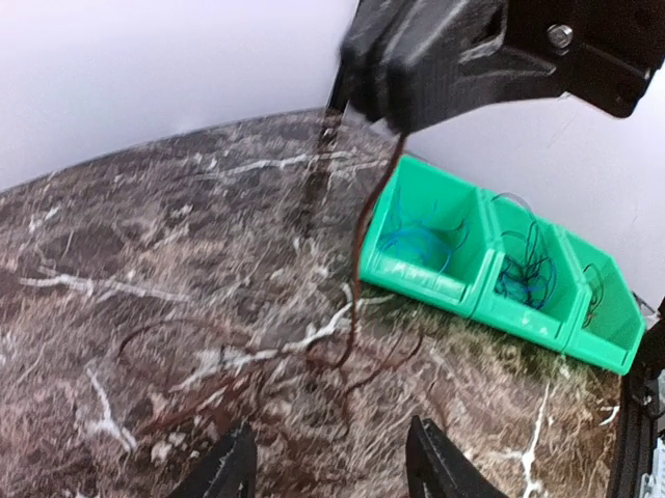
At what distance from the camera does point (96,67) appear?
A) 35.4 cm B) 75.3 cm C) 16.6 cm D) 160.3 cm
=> A) 35.4 cm
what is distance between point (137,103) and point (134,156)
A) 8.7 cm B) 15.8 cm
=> A) 8.7 cm
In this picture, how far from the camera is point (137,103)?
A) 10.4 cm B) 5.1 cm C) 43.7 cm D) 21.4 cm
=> C) 43.7 cm
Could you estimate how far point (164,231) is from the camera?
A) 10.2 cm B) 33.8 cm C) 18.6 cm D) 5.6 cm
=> B) 33.8 cm
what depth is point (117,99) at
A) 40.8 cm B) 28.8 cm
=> A) 40.8 cm
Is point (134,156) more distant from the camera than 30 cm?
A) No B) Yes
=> B) Yes
